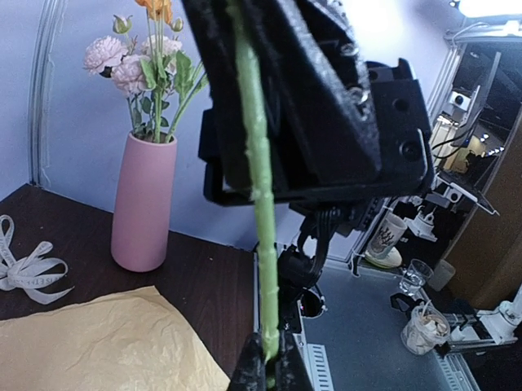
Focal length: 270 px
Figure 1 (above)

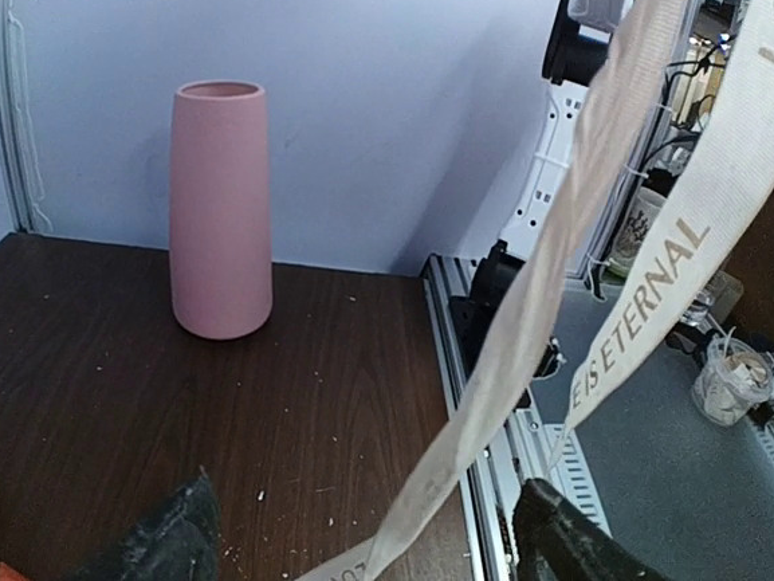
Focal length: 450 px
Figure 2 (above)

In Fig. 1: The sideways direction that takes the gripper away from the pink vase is right.
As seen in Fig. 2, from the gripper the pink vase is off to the left.
